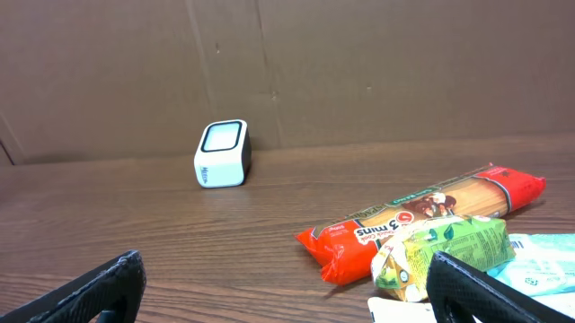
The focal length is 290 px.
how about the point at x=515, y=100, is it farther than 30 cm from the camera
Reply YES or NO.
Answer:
YES.
